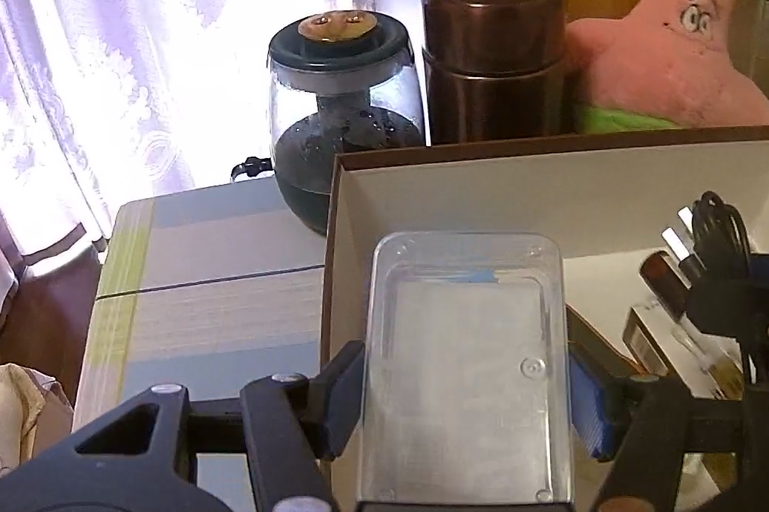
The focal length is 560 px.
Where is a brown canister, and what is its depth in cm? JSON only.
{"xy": [494, 19], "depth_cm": 36.1}
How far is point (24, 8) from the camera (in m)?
0.941
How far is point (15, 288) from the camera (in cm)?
132.9
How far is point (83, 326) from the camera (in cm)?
129.8
